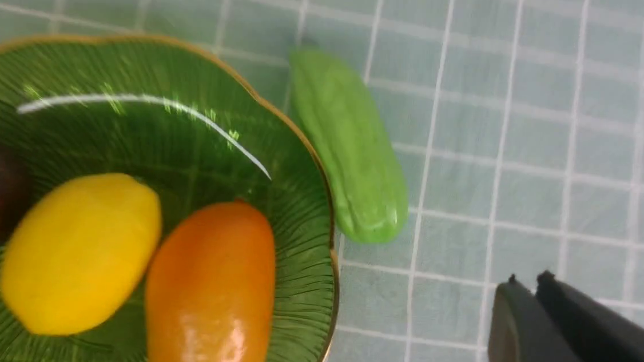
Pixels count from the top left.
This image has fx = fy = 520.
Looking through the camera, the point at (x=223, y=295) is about 25 centimeters away.
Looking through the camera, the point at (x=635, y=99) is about 34 centimeters away.
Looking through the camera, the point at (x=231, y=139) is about 30 centimeters away.
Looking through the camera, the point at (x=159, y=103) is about 30 centimeters away.
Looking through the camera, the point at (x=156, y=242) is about 27 centimeters away.
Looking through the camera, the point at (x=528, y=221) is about 33 centimeters away.
